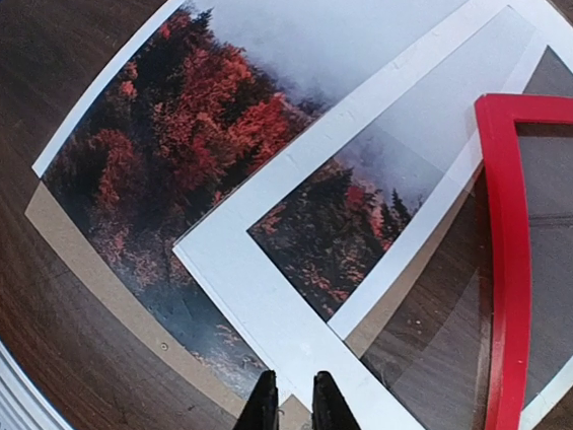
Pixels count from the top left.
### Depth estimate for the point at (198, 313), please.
Maybe 233 mm.

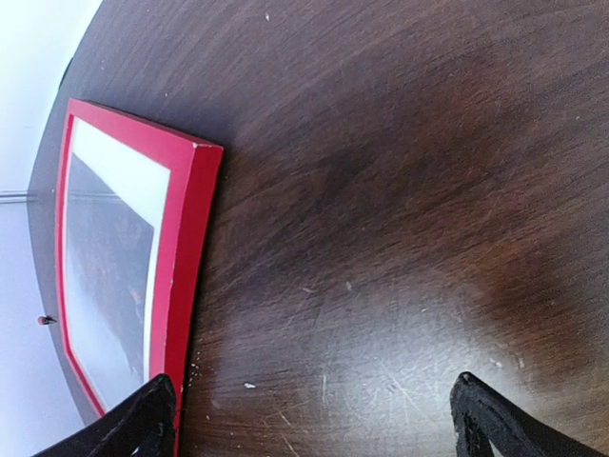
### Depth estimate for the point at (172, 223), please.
Maybe 186 mm.

